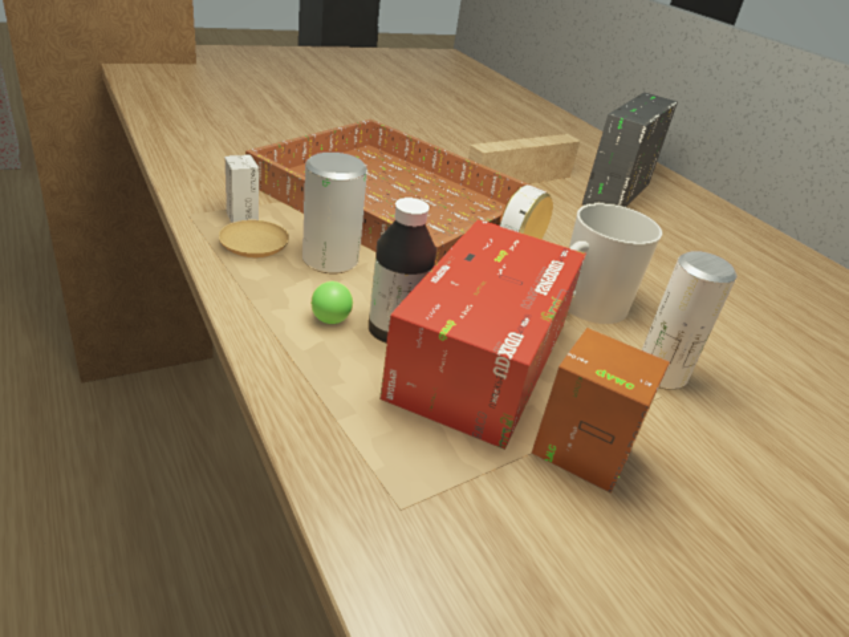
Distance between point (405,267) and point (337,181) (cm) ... 14cm
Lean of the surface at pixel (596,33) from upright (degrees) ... 0 degrees
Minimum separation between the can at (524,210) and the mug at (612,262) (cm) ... 7cm
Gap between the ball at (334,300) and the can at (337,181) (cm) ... 7cm
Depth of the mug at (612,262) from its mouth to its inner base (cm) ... 10cm
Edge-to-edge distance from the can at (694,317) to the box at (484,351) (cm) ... 8cm
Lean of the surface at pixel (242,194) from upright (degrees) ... 0 degrees
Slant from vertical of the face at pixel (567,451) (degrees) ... 0 degrees
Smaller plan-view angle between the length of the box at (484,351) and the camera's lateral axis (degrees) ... 67 degrees
